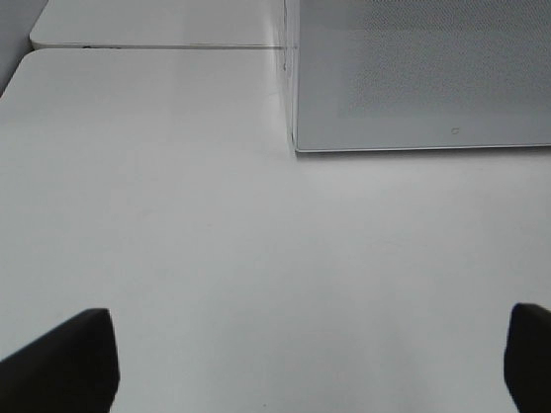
Right or left: which way to slide the gripper toward the microwave seen at 456,68?
a. left b. right
b
Give the depth of the microwave seen at 456,68 relative to the camera.
a. 46.1 cm b. 25.9 cm c. 14.6 cm
a
tell me up or down in the wrist image to point at the microwave seen at 456,68
a. up b. down
a
